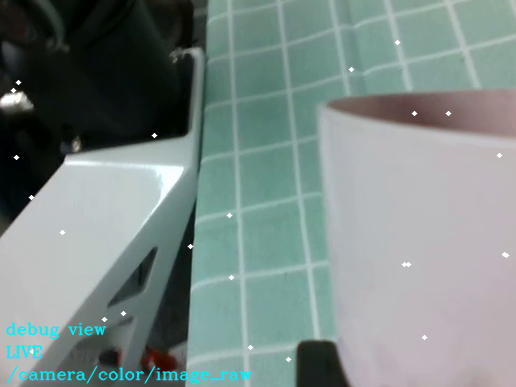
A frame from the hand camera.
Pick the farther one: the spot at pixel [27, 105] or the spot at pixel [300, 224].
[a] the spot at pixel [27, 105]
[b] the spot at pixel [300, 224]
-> [a] the spot at pixel [27, 105]
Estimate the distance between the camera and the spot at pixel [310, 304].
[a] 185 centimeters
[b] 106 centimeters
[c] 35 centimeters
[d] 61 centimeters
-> [c] 35 centimeters
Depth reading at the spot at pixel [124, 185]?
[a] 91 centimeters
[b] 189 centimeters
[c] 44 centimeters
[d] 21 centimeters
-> [c] 44 centimeters
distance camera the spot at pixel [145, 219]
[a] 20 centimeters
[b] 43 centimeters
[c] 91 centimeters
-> [b] 43 centimeters
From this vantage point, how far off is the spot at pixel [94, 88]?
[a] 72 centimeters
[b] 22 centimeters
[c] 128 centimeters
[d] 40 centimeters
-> [d] 40 centimeters
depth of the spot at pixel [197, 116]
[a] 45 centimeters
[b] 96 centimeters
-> [a] 45 centimeters
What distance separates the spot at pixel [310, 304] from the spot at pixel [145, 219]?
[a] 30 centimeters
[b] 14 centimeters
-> [b] 14 centimeters
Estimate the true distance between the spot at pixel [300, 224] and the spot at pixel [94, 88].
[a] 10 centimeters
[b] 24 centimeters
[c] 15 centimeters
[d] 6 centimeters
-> [c] 15 centimeters
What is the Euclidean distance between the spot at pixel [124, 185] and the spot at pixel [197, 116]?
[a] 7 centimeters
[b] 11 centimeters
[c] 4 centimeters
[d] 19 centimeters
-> [a] 7 centimeters
